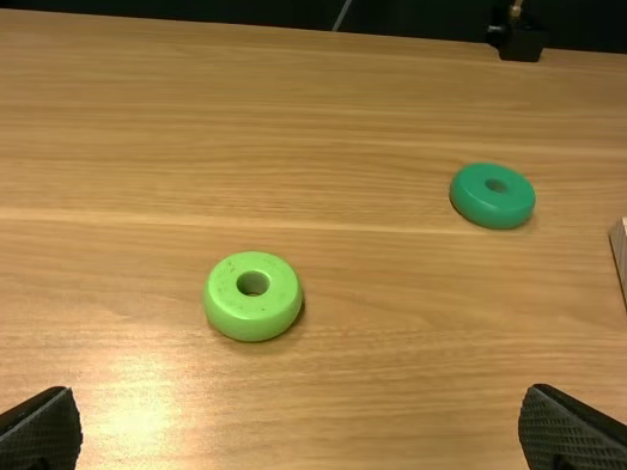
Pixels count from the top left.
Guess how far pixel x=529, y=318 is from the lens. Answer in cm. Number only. 27.1
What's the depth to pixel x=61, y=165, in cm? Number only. 33.0
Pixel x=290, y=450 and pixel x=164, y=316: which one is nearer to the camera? pixel x=290, y=450
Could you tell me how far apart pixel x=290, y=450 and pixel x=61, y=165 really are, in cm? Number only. 25.9
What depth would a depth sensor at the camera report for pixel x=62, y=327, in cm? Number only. 23.3
